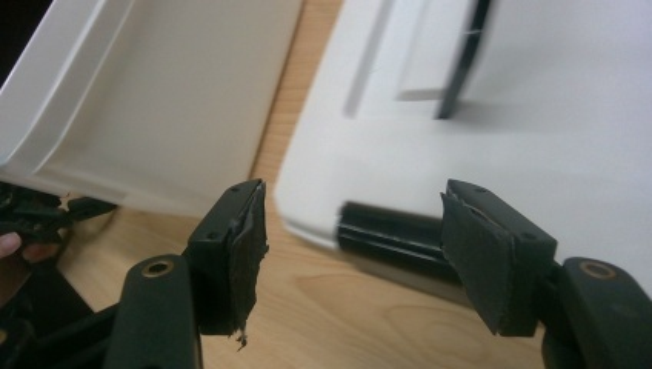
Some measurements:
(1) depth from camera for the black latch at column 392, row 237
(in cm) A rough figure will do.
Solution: Roughly 14 cm.
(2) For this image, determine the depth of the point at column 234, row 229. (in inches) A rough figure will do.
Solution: Roughly 3 in.
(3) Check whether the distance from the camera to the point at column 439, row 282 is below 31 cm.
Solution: Yes.
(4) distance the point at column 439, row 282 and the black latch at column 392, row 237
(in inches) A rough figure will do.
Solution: Roughly 1 in.
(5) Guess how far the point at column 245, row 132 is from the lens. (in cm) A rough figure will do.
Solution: Roughly 25 cm.
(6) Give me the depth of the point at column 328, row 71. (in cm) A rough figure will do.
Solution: Roughly 21 cm.
